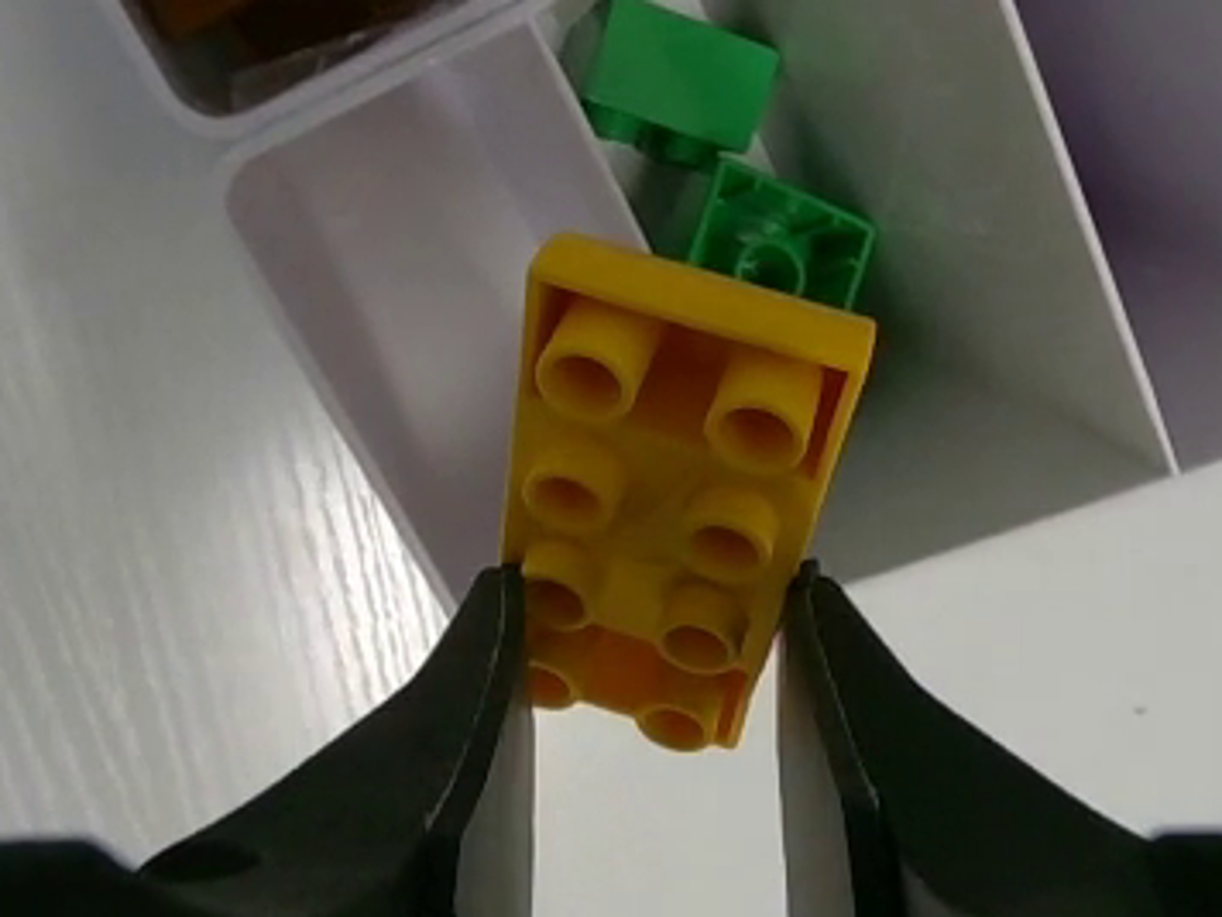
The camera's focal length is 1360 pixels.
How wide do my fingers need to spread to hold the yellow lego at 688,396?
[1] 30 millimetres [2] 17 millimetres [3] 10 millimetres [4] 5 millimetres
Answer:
[1] 30 millimetres
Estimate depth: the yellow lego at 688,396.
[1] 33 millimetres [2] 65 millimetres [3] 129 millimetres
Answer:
[3] 129 millimetres
